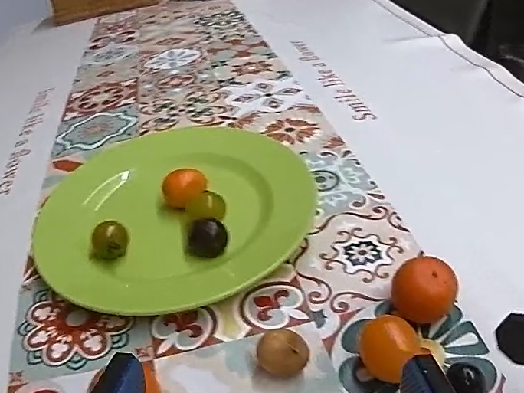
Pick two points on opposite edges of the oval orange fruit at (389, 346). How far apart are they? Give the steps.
True span ≈ 3.5 cm
Edge pixels: (364, 371), (411, 326)
Apparent span = √((411 - 364)² + (371 - 326)²) = 65 px
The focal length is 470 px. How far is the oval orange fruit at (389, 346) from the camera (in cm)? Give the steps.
Depth = focal length · true span / apparent span = 470 · 3.5 / 65 = 25.3 cm
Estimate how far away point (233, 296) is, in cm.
30.3
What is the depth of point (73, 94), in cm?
58.8
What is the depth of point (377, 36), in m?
0.679
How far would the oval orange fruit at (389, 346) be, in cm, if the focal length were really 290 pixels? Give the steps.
Depth = focal length · true span / apparent span = 290 · 3.5 / 65 = 15.6 cm
